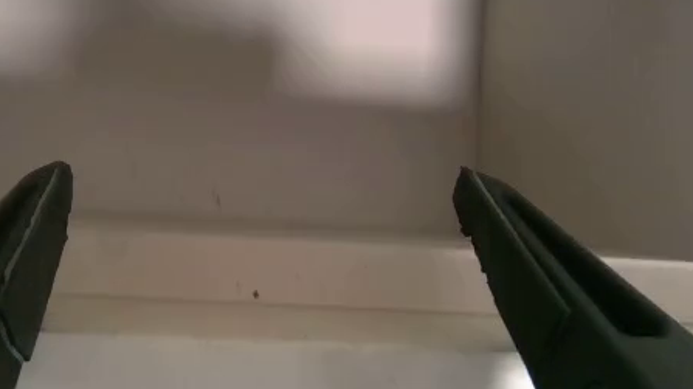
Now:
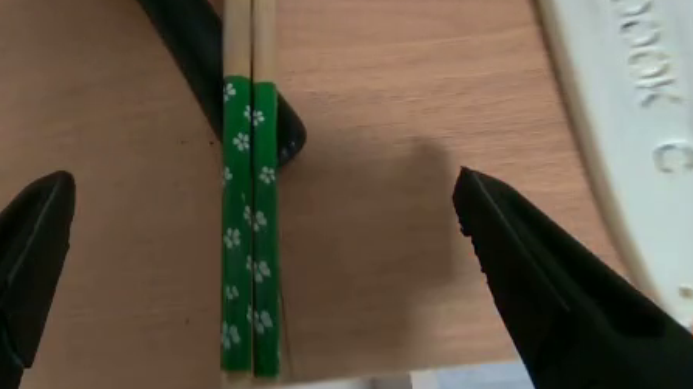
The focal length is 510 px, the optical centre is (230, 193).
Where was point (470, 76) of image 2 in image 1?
out of view
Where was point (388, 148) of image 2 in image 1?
out of view
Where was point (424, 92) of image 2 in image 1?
out of view
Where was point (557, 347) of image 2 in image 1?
on the gripper
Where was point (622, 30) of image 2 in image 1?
out of view
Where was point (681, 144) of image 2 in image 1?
out of view
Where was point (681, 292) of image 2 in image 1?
out of view
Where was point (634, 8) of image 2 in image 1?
out of view
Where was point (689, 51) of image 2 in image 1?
out of view
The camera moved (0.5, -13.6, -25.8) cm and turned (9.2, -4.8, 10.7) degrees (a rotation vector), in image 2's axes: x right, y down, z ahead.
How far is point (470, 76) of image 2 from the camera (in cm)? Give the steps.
Match in image 1: out of view, so can't triangulate
Estimated depth ≈ 15.5 cm
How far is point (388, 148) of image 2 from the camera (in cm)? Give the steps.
Match in image 1: out of view, so can't triangulate
Estimated depth ≈ 15.2 cm
